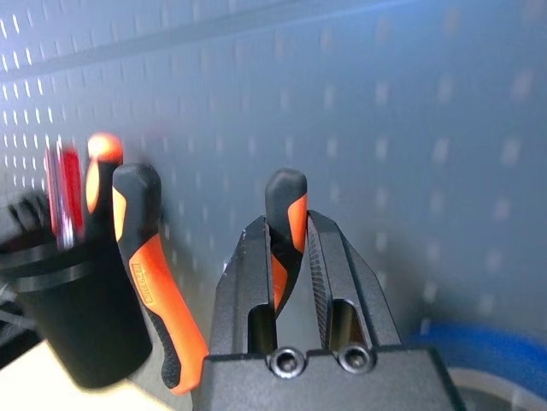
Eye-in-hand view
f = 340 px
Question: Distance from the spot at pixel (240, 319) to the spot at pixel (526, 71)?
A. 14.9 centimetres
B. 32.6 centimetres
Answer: A.

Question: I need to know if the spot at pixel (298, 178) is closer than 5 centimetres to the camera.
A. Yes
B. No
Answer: B.

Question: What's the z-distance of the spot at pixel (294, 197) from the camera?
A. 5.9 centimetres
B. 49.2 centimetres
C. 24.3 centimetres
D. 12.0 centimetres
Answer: D.

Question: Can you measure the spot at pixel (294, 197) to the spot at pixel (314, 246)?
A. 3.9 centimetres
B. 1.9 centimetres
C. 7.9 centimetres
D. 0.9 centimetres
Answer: B.

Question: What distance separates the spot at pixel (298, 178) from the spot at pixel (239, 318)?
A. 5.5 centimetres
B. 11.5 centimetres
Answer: A.

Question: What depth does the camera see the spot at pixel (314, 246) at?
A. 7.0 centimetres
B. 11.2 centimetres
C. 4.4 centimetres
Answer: B.

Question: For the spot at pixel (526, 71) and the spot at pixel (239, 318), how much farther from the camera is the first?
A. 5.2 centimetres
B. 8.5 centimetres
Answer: A.

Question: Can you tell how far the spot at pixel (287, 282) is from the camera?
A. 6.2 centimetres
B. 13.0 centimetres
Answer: B.

